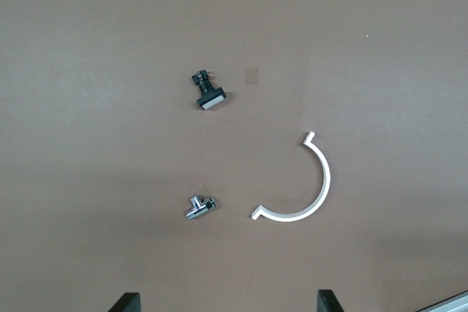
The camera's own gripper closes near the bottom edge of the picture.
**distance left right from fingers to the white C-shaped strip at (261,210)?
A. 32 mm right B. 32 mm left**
A.

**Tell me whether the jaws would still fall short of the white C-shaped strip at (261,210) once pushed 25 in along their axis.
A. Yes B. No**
B.

